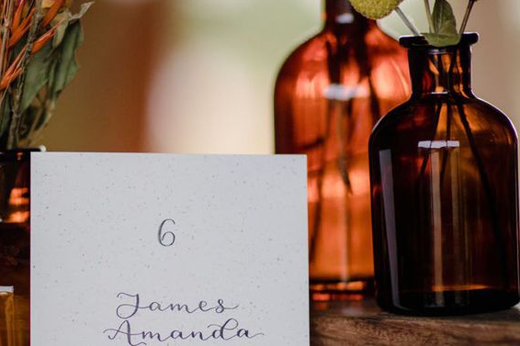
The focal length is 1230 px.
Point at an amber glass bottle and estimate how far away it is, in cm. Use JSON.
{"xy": [338, 131], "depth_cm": 50.5}
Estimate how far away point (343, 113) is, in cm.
50.7
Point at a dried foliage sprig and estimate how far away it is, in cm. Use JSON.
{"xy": [18, 26], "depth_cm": 49.1}
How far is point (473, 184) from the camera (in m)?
0.46
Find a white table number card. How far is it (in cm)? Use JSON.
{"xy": [168, 251], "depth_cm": 45.6}
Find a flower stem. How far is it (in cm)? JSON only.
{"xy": [26, 60], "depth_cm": 48.6}
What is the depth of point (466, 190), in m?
0.45
